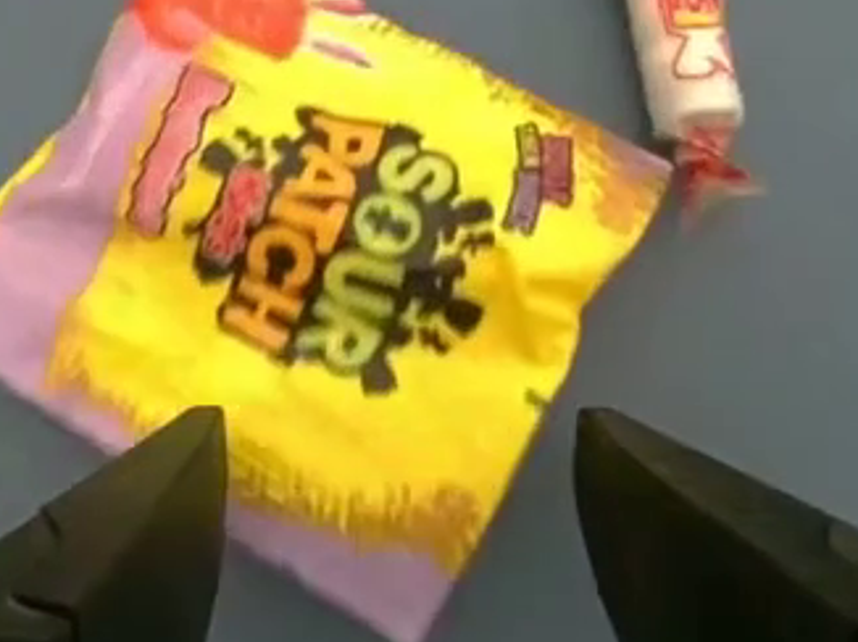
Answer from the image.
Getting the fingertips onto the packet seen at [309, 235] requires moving 13 mm left, 23 mm up and 15 mm forward.
